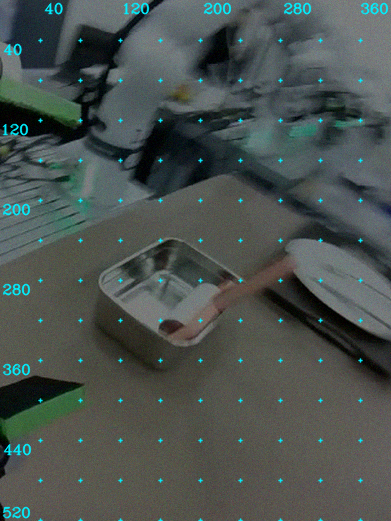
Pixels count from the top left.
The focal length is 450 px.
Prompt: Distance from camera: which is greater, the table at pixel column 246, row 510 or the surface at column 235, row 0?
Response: surface at column 235, row 0

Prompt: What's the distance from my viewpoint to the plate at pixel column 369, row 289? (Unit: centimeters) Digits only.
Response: 81.0

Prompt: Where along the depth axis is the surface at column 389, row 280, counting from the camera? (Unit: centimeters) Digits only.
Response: 90.9

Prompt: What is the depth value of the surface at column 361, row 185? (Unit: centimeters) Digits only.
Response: 219.8

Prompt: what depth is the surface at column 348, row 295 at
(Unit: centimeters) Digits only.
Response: 76.3

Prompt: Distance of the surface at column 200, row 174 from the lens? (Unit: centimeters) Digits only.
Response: 206.2

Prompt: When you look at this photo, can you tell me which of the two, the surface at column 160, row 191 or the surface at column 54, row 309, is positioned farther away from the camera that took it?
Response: surface at column 160, row 191

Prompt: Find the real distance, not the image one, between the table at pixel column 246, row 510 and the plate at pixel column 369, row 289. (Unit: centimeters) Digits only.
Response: 55.9

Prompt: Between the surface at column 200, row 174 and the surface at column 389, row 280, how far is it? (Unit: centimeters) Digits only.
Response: 129.8

